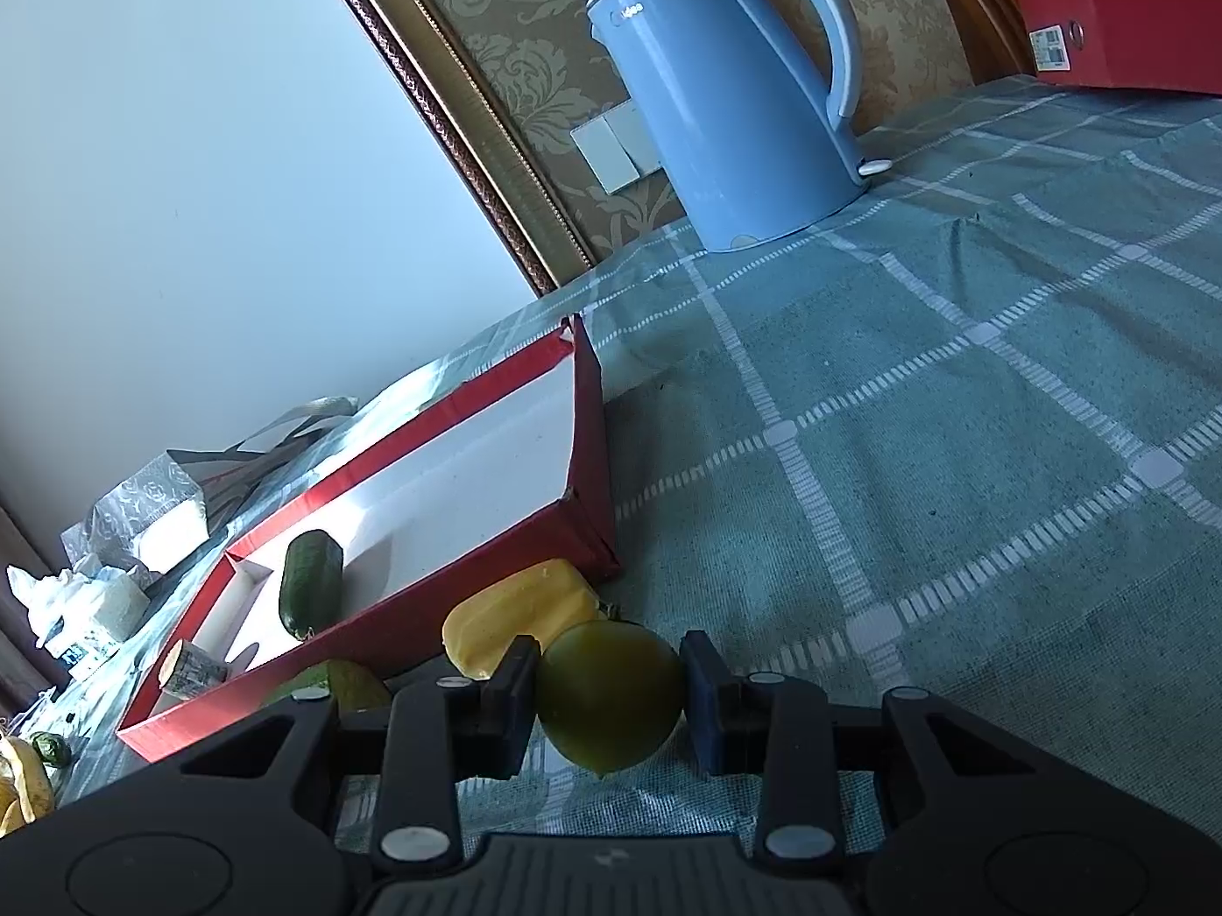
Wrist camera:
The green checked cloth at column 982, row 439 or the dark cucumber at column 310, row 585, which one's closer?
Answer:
The green checked cloth.
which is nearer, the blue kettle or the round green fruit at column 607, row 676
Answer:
The round green fruit.
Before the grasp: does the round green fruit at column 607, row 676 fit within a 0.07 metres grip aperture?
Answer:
Yep.
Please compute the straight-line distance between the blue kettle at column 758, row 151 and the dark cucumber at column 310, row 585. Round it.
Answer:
Approx. 0.39 metres.
